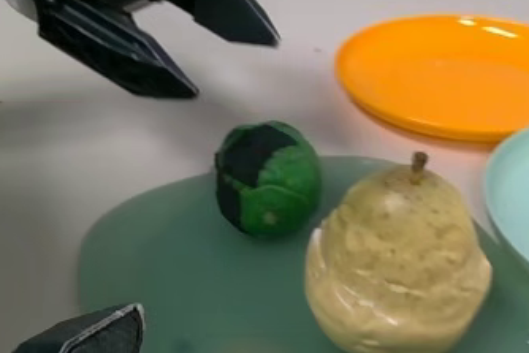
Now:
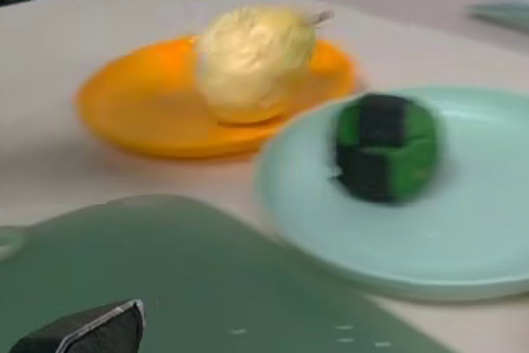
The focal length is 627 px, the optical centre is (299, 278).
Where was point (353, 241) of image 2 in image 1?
out of view
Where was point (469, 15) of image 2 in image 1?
out of view
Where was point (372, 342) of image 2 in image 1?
out of view
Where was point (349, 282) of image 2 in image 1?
out of view
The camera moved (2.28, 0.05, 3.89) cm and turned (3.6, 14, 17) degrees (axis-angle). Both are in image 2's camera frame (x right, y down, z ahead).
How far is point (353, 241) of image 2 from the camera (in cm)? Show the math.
Same point in image 1: out of view, so can't triangulate
Depth ≈ 30.7 cm
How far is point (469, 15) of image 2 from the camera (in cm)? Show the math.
Same point in image 1: out of view, so can't triangulate
Depth ≈ 56.6 cm
